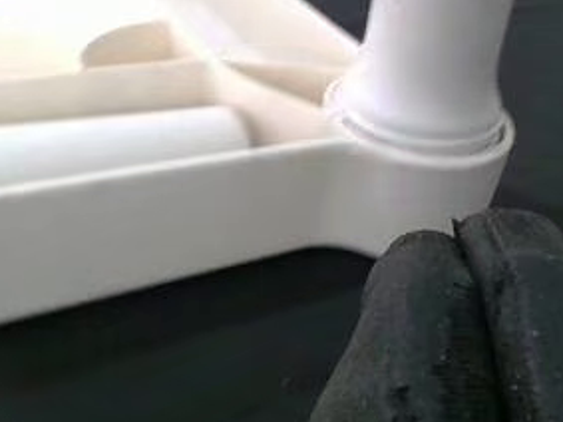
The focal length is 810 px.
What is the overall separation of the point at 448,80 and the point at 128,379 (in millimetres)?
111

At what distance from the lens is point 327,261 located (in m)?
0.245

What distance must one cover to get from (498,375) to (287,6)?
255 mm

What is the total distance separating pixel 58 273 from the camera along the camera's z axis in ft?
0.656

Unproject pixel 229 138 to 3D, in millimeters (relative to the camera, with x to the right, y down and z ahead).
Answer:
(-14, -20, 226)

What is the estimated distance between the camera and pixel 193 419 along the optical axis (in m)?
0.188

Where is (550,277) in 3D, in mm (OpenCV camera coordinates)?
(25, 6, 73)

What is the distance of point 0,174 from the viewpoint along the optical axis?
19.8cm

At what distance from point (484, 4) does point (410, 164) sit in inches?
1.84

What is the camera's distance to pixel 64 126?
0.703 ft

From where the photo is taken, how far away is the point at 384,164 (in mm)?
219

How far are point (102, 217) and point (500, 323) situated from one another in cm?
13.9

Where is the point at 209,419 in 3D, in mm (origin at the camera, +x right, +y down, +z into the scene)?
(-15, 46, 188)

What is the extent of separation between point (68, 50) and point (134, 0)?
0.157 ft

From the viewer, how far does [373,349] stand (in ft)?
0.233

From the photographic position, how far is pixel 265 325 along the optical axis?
0.700ft

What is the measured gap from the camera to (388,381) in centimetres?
6.5

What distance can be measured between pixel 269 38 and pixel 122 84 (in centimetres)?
9.8
